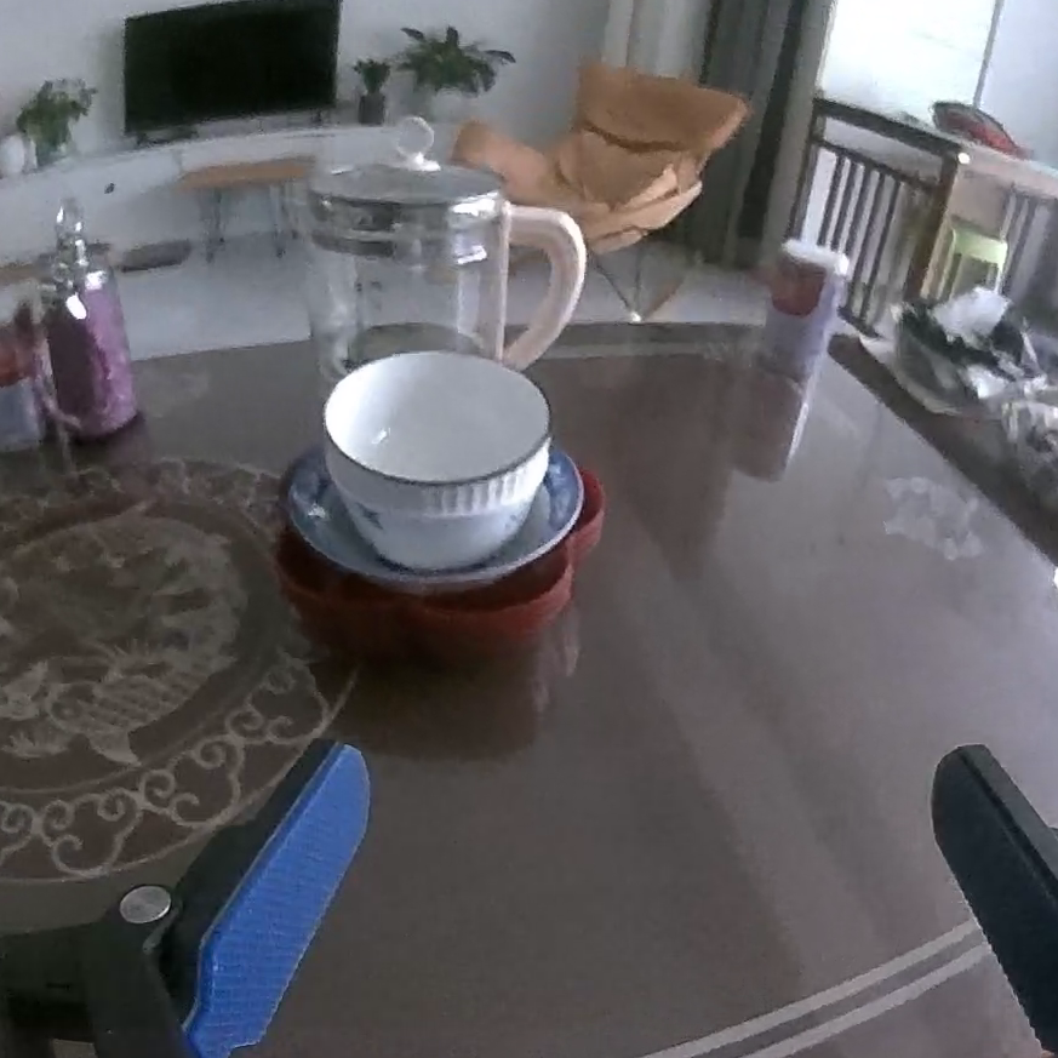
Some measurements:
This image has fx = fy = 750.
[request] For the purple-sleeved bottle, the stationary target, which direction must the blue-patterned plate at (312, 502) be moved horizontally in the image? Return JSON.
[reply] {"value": "left"}
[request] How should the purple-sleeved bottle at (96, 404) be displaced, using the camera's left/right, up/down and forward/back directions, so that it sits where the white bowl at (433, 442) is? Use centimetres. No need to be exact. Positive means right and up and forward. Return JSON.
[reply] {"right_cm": 31, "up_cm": -6, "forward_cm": -9}
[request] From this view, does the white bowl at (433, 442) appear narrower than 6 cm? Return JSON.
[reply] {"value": false}
